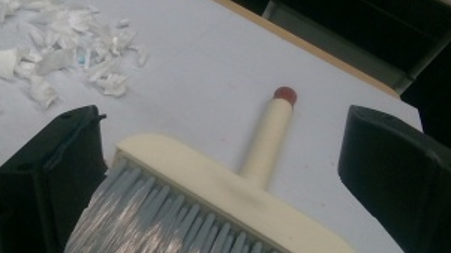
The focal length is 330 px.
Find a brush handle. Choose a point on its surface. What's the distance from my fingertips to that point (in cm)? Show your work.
Where the fingertips would meet: pixel (221, 134), depth ≈ 11.2 cm
Brush handle: pixel (258, 165), depth ≈ 23.1 cm
Forward = object depth - fingertip depth = 23.1 - 11.2 = 11.9 cm
Right of the fingertips ≈ 3.6 cm
Down from the fingertips ≈ 2.9 cm
Straight-line distance = sqrt(forward^2 + right^2 + down^2) = sqrt(11.9^2 + 3.6^2 + 2.9^2) = 12.8 cm
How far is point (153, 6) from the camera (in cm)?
39.1
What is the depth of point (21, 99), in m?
0.213
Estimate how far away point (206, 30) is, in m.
0.390
